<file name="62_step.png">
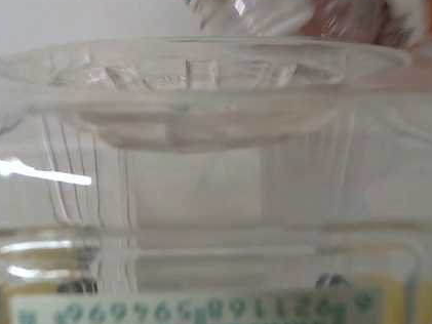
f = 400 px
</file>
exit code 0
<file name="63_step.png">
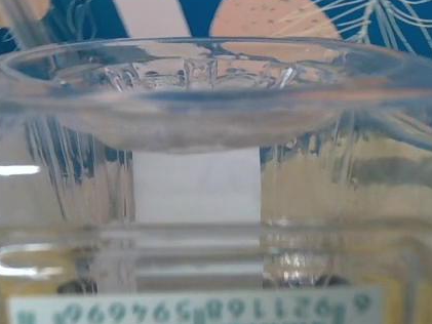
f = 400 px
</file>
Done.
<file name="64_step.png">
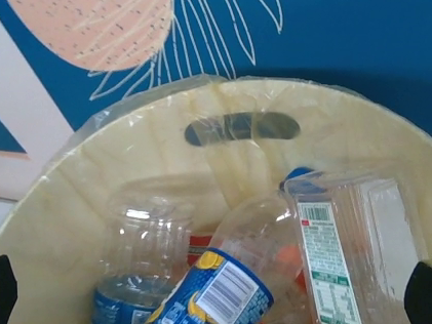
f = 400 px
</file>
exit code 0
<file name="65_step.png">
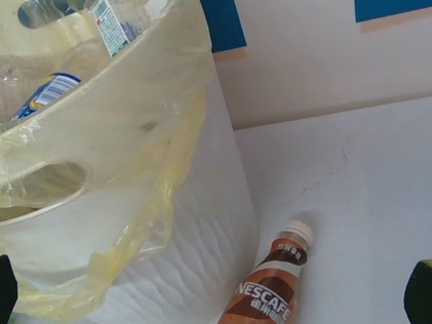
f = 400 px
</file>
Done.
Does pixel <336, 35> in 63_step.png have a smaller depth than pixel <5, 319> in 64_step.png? no
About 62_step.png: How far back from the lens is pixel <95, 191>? 0.159 m
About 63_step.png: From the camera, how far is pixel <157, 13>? 0.508 m
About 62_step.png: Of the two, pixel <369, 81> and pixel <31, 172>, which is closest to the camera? pixel <31, 172>
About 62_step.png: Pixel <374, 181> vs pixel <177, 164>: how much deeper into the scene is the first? 0.026 m
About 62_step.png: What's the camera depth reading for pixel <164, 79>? 0.177 m
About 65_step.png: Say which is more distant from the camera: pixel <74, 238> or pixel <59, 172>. pixel <74, 238>
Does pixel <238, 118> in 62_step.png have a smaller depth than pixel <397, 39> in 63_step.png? yes
